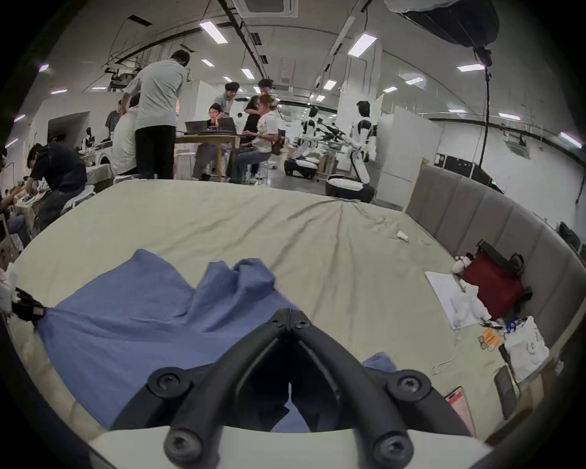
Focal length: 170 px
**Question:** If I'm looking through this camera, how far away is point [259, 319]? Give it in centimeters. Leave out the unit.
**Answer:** 24.9

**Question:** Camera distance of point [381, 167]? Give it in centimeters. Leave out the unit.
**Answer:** 260.5

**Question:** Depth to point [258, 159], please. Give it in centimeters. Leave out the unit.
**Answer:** 202.4

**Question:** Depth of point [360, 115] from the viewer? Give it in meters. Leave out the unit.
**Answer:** 1.942

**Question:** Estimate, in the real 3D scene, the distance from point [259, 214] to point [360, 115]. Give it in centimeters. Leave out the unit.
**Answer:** 233.9

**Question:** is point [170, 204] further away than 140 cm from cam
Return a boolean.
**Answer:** false

